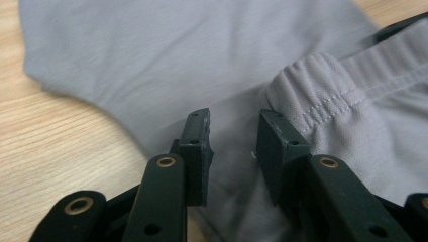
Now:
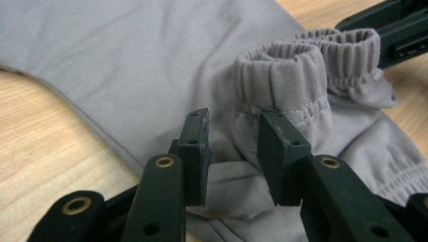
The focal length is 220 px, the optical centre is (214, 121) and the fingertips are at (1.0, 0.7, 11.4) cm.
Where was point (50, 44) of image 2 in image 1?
[116, 72]
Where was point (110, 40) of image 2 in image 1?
[177, 66]
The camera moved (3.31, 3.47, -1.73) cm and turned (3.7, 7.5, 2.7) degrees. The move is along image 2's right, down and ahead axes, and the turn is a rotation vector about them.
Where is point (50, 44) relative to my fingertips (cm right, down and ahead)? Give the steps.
Match in image 1: (116, 72)
Lens distortion: small
Corrected for the turn = (116, 72) rotated by (-3.7, -7.5, -2.7) degrees = (79, 89)
Disparity in y = 89 - 44 = 45 px
Pixels from centre = 89 - 121 = -32 px
Depth = (focal length × move down - pixels from centre × move ahead) / disparity = (220 × 3.47 - (-32) × (-1.73)) / 45 = (763.4 - 55.36) / 45 = 708.04 / 45 = 15.7 cm
Right of the camera = (x - centre x) × depth / focal length = (50 - 214) × 15.7 / 220 = -11.7 cm
Down from the camera = (y - centre y) × depth / focal length = (44 - 121) × 15.7 / 220 = -5.5 cm
From the fingertips = (right, down, depth) - fingertips = (-11.7, -5.5, 15.7) - (1.0, 0.7, 11.4) = (-12.7, -6.2, 4.3) cm
Is that point where the fingertips would close? no
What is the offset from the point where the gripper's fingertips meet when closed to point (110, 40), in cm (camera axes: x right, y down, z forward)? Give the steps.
Match in image 1: (177, 66)
Lens distortion: small
Corrected for the turn = (177, 66) rotated by (-3.7, -7.5, -2.7) degrees = (145, 82)
Disparity in y = 82 - 40 = 42 px
Pixels from centre = 82 - 121 = -39 px
Depth = (focal length × move down - pixels from centre × move ahead) / disparity = (220 × 3.47 - (-39) × (-1.73)) / 42 = (763.4 - 67.47) / 42 = 695.93 / 42 = 16.6 cm
Right of the camera = (x - centre x) × depth / focal length = (110 - 214) × 16.6 / 220 = -7.8 cm
Down from the camera = (y - centre y) × depth / focal length = (40 - 121) × 16.6 / 220 = -6.1 cm
From the fingertips = (right, down, depth) - fingertips = (-7.8, -6.1, 16.6) - (1.0, 0.7, 11.4) = (-8.8, -6.8, 5.2) cm
Is that point where the fingertips would close? no
